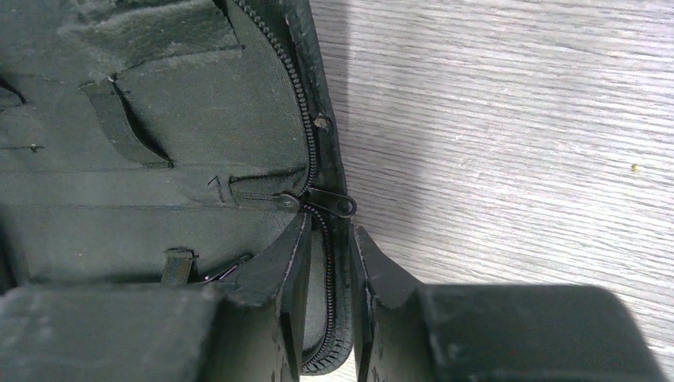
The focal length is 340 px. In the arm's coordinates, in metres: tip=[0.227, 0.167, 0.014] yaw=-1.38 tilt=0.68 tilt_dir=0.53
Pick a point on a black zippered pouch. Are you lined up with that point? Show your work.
Black zippered pouch: at (169, 147)
Going straight down, the gripper lands at: (331, 231)
Offset right in the image ≈ -0.075 m
Offset up in the image ≈ 0.034 m
Image right, in the arm's axes = (cos(yaw), sin(yaw)) = (cos(-1.38), sin(-1.38)) = (0.190, -0.982)
Image up, in the arm's axes = (-sin(yaw), cos(yaw)) = (0.982, 0.190)
Move = offset right × image right + offset up × image up = -0.075 × (0.190, -0.982) + 0.034 × (0.982, 0.190) = (0.019, 0.080) m
New position = tip + move = (0.227, 0.167) + (0.019, 0.080) = (0.246, 0.247) m
Distance to move = √(0.019² + 0.080²) = 0.082 m
Lined up (within 0.02 m)? 0.082 ≥ 0.02, so no
